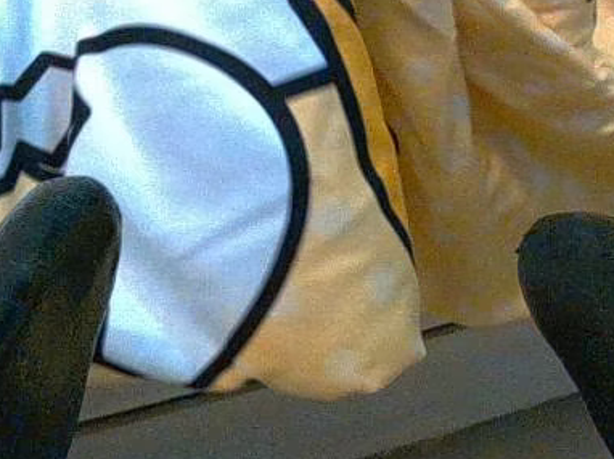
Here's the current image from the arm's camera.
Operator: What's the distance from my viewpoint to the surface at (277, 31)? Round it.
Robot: Looks like 0.18 m.
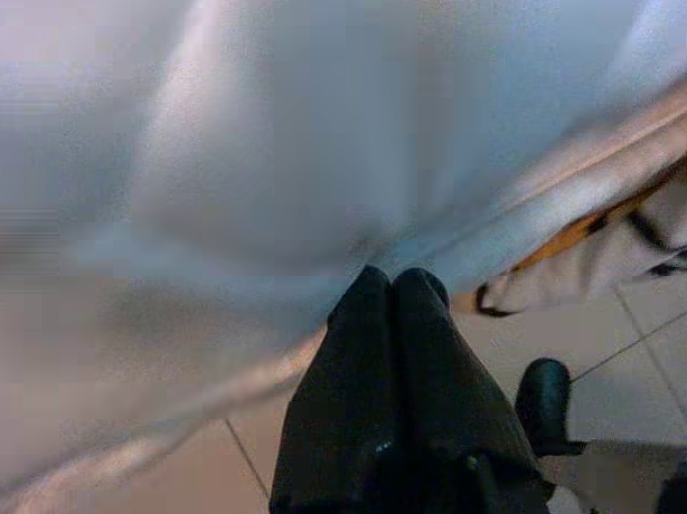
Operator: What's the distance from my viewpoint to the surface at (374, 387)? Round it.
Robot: Looks like 0.06 m.
